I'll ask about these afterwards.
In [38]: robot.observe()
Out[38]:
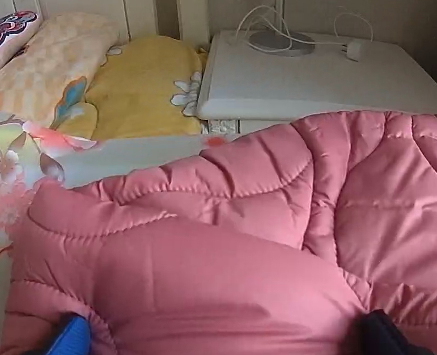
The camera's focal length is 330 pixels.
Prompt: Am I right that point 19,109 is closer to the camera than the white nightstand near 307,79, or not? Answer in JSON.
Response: {"estimate": true}

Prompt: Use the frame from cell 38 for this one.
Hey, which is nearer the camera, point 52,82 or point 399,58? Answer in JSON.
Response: {"estimate": "point 52,82"}

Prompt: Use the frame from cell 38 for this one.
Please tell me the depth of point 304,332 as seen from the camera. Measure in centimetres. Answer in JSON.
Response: {"estimate_cm": 9}

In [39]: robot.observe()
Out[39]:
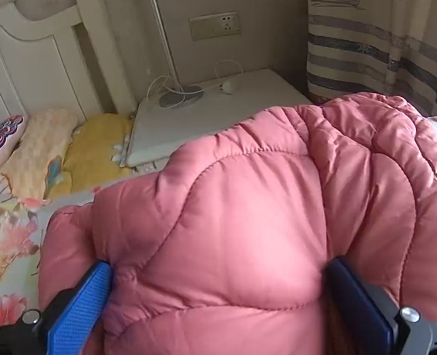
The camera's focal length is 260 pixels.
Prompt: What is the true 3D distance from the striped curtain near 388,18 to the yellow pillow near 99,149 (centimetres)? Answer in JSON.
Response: {"estimate_cm": 84}

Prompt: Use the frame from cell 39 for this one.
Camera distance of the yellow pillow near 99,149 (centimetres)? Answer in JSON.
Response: {"estimate_cm": 71}

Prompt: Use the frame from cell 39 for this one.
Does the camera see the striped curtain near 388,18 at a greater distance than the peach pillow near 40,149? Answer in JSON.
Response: {"estimate": false}

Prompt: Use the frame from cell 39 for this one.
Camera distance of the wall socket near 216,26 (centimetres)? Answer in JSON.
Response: {"estimate_cm": 80}

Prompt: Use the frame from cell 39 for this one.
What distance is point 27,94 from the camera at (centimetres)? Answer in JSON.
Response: {"estimate_cm": 76}

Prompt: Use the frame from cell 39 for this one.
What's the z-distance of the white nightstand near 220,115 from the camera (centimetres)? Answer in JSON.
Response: {"estimate_cm": 70}

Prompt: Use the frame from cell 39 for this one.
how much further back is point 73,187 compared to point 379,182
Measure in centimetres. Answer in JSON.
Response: {"estimate_cm": 51}

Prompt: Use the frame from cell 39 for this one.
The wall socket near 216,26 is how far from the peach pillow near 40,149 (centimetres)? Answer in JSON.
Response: {"estimate_cm": 71}

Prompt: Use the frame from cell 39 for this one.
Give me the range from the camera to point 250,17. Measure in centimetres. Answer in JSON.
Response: {"estimate_cm": 79}

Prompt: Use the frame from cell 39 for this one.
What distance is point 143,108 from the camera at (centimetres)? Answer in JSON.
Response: {"estimate_cm": 84}

